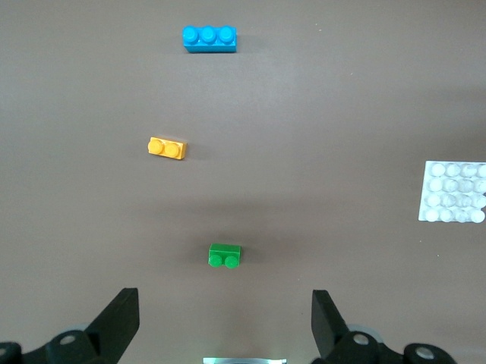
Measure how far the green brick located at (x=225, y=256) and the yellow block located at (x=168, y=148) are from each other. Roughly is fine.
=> My estimate is 240 mm.
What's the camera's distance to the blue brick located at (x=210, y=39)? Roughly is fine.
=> Roughly 515 mm from the viewpoint.
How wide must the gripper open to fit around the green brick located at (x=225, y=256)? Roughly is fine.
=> That'd be about 63 mm.
